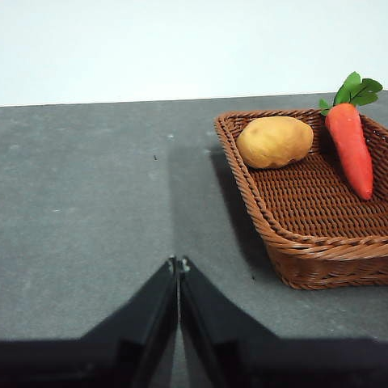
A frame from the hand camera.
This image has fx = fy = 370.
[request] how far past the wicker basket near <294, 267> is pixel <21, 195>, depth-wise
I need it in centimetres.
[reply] 14.3
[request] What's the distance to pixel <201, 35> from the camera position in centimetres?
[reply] 68.8
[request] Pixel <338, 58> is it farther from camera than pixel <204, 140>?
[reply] yes
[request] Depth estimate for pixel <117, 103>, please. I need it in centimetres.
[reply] 72.4
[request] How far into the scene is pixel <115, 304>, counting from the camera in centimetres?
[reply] 28.3
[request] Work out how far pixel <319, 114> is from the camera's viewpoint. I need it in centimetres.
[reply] 49.8
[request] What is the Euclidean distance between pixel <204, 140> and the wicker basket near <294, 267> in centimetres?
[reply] 32.4
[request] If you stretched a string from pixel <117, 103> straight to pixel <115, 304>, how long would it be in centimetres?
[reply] 52.2
